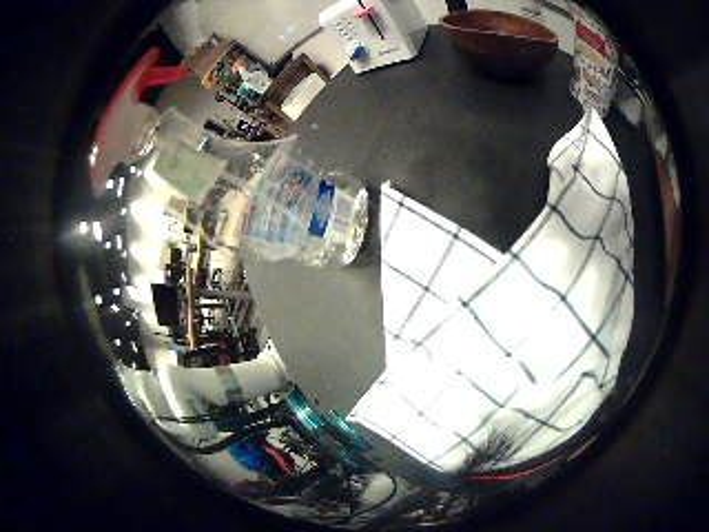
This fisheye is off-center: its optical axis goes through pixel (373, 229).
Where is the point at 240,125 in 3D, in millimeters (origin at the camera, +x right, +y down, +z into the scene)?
(-2788, -2020, 2375)

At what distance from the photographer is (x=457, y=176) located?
0.16m

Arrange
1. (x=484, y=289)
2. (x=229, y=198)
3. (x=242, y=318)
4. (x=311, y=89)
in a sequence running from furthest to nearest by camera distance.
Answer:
(x=242, y=318)
(x=311, y=89)
(x=484, y=289)
(x=229, y=198)

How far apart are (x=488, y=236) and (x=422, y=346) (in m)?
0.12

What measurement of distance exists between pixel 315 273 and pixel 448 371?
0.20 meters

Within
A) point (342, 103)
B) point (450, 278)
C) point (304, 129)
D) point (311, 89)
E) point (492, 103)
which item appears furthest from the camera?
point (311, 89)

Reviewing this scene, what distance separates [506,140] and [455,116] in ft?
0.24

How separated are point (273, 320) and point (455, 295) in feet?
1.00

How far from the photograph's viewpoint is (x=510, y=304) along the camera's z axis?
9.8cm

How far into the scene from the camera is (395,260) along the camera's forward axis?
153 mm

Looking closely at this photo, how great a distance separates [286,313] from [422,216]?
0.852 feet

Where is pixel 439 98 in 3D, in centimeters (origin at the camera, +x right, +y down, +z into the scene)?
(8.9, -18.4, 19.6)

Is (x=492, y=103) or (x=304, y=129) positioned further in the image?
(x=304, y=129)

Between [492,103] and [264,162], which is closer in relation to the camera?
[264,162]

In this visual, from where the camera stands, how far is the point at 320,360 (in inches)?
7.25

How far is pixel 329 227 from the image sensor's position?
0.14m

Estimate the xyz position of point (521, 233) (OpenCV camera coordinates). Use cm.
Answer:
(12.8, 0.7, 12.0)

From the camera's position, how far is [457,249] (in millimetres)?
135

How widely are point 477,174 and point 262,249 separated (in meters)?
0.20

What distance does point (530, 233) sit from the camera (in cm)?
10.5

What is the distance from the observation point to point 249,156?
85mm

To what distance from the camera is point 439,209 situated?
16.3 cm
